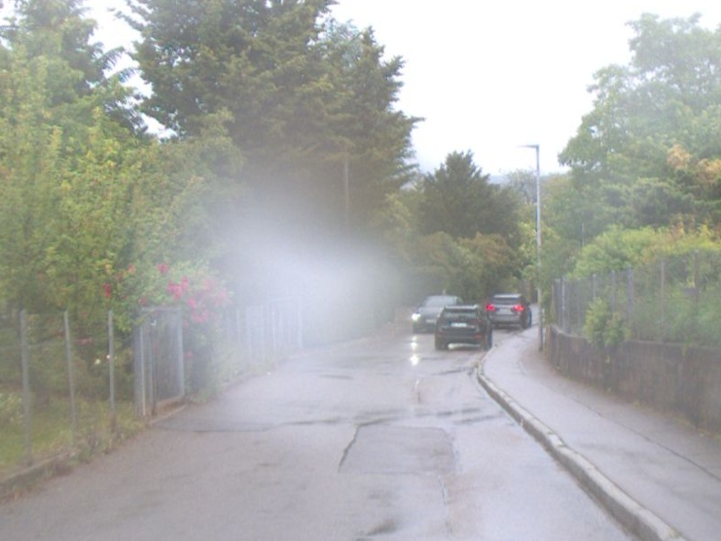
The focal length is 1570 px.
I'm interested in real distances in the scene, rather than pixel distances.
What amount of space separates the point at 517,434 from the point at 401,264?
4513cm

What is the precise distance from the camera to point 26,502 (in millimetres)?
12437

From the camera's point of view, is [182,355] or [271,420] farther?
[182,355]

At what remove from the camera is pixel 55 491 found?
44.0 ft

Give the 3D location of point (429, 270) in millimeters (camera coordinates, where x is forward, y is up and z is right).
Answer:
(76377, -5, 3362)

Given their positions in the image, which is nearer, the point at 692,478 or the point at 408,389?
the point at 692,478

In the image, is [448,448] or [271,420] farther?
[271,420]

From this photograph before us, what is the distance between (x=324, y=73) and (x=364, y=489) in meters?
47.0

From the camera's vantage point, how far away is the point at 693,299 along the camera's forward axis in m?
19.0

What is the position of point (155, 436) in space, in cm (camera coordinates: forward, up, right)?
(1815, -181, -233)

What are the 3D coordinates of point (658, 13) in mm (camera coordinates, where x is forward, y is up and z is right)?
(66881, 10527, 12787)

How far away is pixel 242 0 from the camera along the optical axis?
60.1m

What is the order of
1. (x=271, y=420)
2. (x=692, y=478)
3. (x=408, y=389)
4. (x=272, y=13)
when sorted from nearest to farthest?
(x=692, y=478)
(x=271, y=420)
(x=408, y=389)
(x=272, y=13)

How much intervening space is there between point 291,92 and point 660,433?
50704 millimetres

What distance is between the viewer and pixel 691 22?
65515 millimetres

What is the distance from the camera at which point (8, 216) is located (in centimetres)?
1881

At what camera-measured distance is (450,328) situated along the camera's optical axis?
2042 inches

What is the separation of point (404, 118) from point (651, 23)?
11.2 meters

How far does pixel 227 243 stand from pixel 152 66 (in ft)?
72.6

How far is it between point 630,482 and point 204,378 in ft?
44.4

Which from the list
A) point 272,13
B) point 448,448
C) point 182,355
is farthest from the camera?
point 272,13

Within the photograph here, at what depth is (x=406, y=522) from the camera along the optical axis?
37.6 ft

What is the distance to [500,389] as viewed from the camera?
90.5ft
